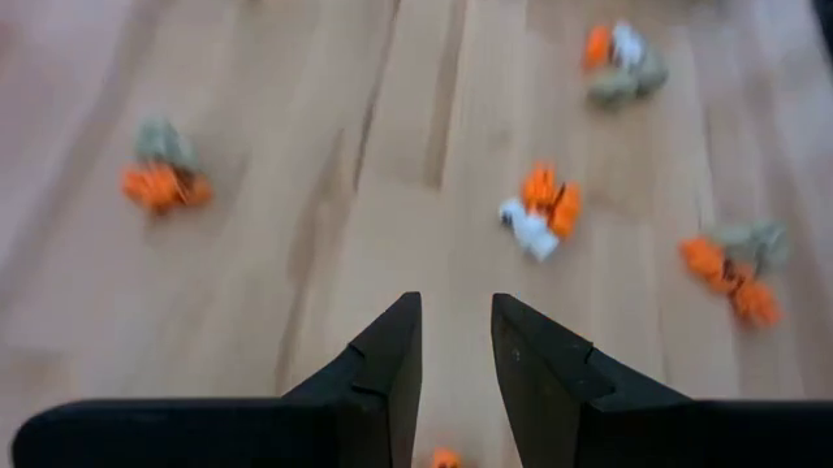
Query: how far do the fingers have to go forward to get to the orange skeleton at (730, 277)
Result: 12.0cm
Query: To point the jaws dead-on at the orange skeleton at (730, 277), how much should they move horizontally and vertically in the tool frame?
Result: 16.6cm to the right, 4.7cm down
